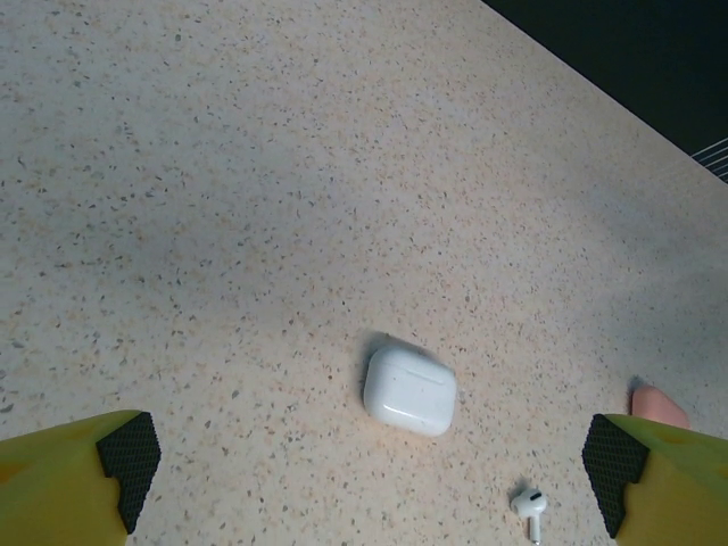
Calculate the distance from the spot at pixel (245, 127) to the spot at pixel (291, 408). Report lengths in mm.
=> 172 millimeters
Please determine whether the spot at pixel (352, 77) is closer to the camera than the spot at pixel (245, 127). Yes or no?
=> no
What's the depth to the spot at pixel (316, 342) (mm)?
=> 255 millimeters
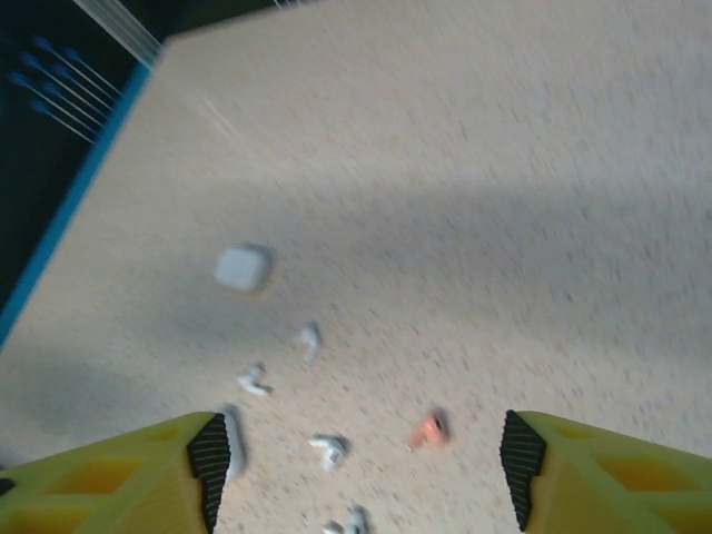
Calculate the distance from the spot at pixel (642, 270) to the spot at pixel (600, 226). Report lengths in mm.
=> 43 millimeters
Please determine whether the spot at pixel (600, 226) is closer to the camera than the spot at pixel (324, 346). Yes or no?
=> yes
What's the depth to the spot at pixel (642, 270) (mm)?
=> 291 millimeters
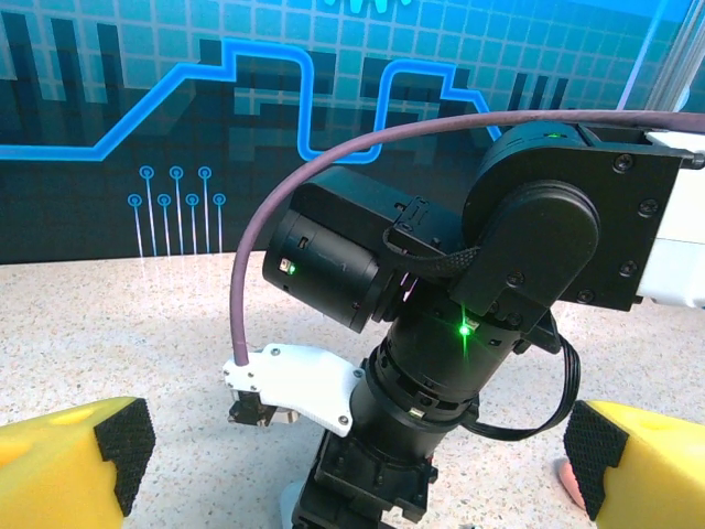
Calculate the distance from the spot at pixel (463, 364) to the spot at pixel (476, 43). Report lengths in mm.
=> 594 millimeters
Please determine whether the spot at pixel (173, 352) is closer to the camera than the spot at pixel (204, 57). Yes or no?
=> yes
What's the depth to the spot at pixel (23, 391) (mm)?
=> 389 millimeters
